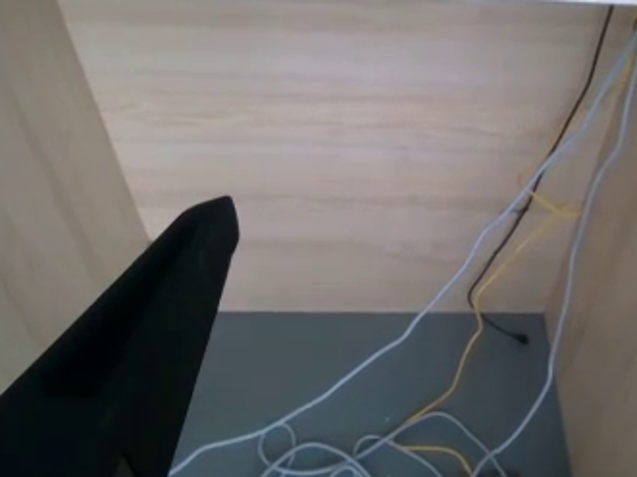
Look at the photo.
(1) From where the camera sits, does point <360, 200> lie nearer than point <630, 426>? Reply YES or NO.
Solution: NO
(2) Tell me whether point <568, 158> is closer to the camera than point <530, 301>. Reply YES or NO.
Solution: YES
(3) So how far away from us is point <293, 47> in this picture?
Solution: 36.2 inches
